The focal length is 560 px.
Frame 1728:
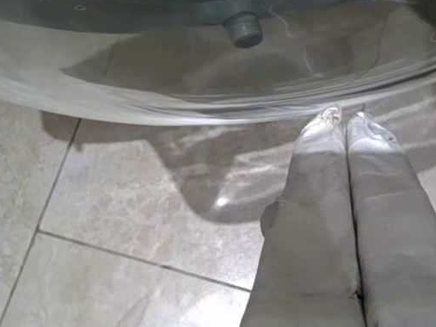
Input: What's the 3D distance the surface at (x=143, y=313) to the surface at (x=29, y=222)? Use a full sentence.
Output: Taking depth into account, the surface at (x=143, y=313) and the surface at (x=29, y=222) are 17.8 cm apart.
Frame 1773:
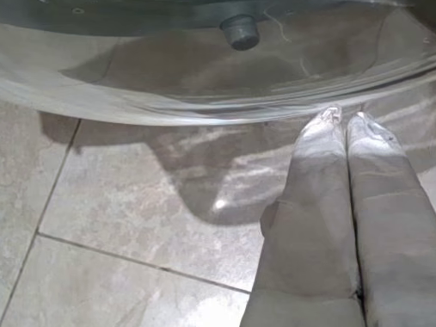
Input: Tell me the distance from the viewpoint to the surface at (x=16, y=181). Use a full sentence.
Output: The surface at (x=16, y=181) appears at a camera distance of 73.1 cm.
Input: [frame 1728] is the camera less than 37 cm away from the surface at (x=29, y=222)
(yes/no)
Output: No.
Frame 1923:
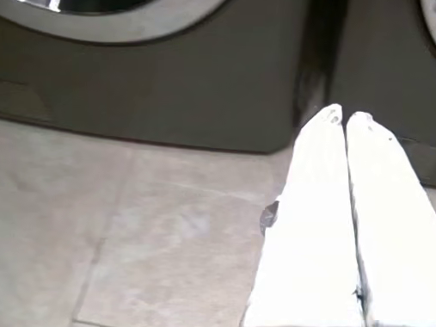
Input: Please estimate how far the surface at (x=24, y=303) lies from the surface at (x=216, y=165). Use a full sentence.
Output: The vector from the surface at (x=24, y=303) to the surface at (x=216, y=165) has a length of 42.6 cm.
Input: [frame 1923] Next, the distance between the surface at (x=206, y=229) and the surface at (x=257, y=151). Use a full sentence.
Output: The Euclidean distance from the surface at (x=206, y=229) to the surface at (x=257, y=151) measures 18.8 cm.
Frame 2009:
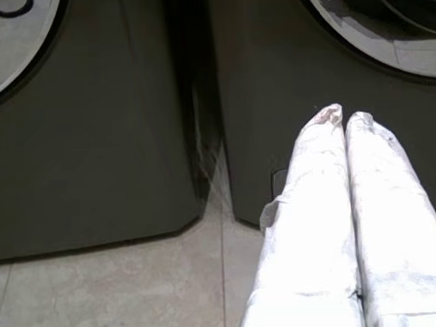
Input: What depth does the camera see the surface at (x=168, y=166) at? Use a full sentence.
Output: From where the picture was taken, the surface at (x=168, y=166) is about 84.7 cm away.
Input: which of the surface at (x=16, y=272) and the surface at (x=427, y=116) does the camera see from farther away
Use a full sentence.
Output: Between the surface at (x=16, y=272) and the surface at (x=427, y=116), the one lying at greater depth is the surface at (x=16, y=272).
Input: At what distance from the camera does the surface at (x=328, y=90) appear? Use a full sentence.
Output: The distance between the lens and the surface at (x=328, y=90) is 73.4 cm.
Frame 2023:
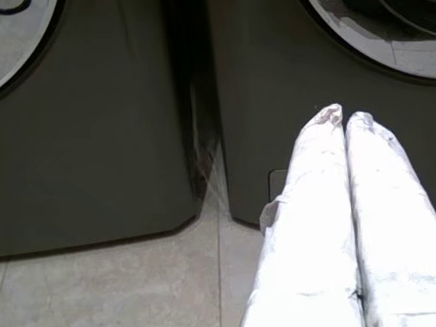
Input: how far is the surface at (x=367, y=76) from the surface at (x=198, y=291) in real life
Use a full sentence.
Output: Going straight from the surface at (x=198, y=291) to the surface at (x=367, y=76) covers 41.6 cm.
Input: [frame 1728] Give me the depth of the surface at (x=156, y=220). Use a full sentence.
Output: Along the camera's viewing axis, the surface at (x=156, y=220) is 69.8 cm out.
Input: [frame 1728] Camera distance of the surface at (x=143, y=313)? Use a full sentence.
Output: The camera's distance to the surface at (x=143, y=313) comes out to 66.9 cm.
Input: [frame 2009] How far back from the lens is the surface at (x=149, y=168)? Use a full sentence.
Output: The surface at (x=149, y=168) is at a depth of 83.7 cm.
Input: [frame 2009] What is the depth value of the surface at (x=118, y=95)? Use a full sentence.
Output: The depth of the surface at (x=118, y=95) is 74.1 cm.
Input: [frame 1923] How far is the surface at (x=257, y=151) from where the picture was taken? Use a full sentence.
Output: The surface at (x=257, y=151) appears at a camera distance of 113.4 cm.
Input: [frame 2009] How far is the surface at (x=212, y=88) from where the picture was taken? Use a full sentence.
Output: Measured from the camera, the surface at (x=212, y=88) is 83.9 cm away.
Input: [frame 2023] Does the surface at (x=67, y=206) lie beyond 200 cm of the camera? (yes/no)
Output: No.
